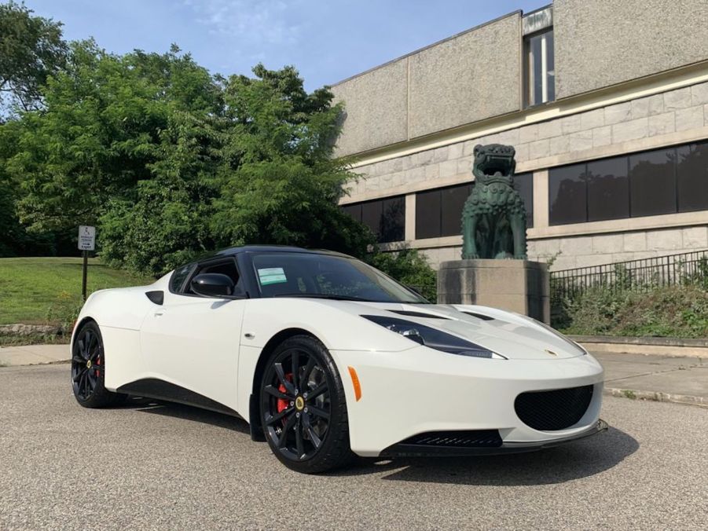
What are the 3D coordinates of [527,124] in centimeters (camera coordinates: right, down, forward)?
(608, -494, 2082)

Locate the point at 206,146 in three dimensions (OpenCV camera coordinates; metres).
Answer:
(-4.71, -3.80, 18.97)

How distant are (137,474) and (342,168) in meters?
16.5

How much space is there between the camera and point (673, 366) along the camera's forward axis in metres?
9.15

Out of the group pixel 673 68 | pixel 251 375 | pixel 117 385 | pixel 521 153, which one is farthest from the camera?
pixel 521 153

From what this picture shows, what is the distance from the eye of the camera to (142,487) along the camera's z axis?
310 centimetres

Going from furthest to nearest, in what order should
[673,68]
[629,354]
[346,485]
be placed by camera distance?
[673,68]
[629,354]
[346,485]

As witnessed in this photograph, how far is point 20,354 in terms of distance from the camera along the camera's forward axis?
9903mm

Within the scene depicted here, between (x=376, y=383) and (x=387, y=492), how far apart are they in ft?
1.79

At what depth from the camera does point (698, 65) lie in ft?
54.9

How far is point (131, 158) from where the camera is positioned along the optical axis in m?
19.3

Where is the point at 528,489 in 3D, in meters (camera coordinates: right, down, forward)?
(0.91, 1.17, 3.09)

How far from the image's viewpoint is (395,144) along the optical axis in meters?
25.2

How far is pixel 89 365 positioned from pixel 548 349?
13.3ft

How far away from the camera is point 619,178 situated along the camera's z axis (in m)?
18.3

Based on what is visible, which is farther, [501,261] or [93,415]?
[501,261]

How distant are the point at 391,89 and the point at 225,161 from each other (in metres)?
10.0

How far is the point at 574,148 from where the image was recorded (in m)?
19.5

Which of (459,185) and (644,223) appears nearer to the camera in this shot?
(644,223)

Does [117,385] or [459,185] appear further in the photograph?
[459,185]

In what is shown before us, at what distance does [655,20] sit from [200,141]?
46.6 ft

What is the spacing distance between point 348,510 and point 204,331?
1860 mm

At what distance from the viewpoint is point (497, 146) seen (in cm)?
1283
